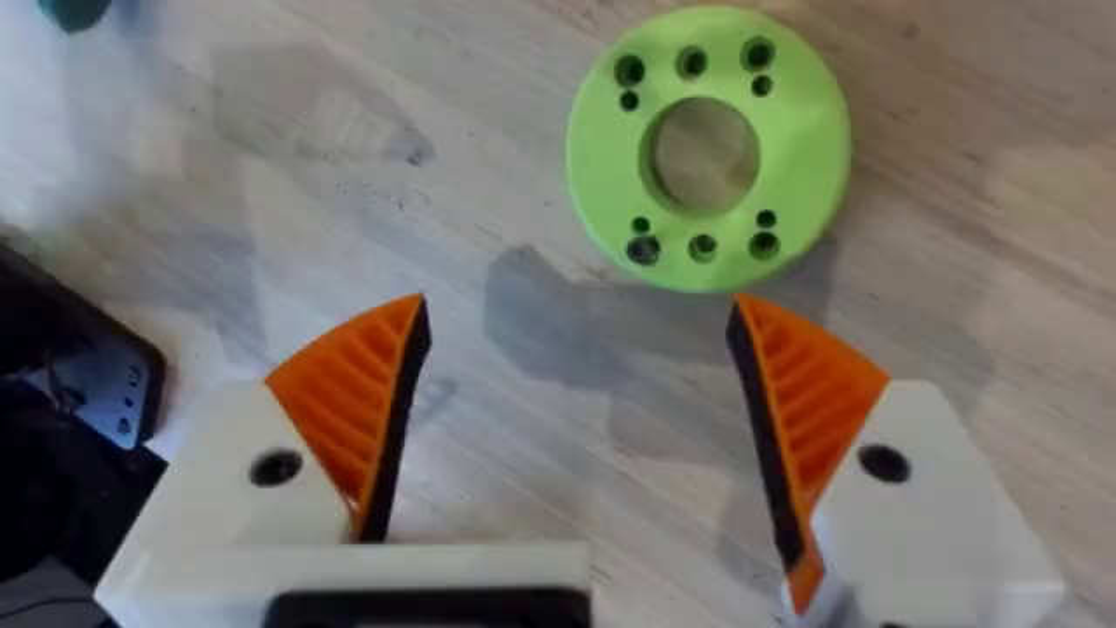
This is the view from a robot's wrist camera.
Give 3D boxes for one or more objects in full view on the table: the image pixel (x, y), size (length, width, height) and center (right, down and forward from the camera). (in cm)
- green ring: [796, 107]; [8.7, 8.7, 2.2]; [4.9, -5.3, 21.3] cm

